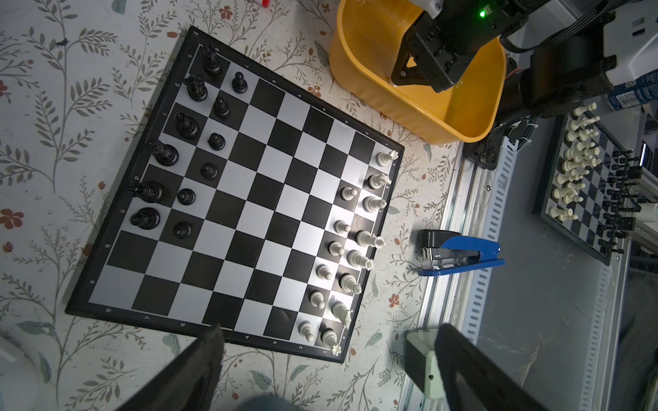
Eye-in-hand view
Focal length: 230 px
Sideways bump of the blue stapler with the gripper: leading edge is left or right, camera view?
right

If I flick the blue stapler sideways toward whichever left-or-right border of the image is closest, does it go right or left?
right

